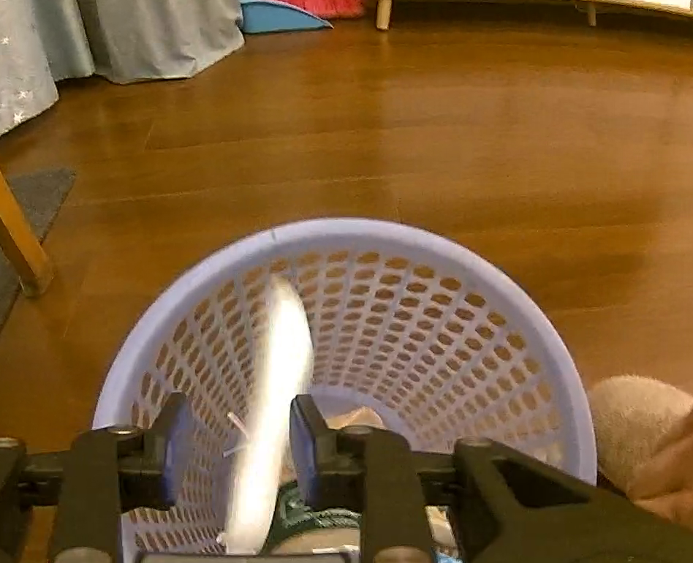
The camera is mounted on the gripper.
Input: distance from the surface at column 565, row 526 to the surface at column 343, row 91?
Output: It's about 1.061 metres.
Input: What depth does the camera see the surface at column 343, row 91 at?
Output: The camera is 1.048 metres from the surface at column 343, row 91.
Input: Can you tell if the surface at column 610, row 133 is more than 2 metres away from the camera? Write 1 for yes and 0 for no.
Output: 0
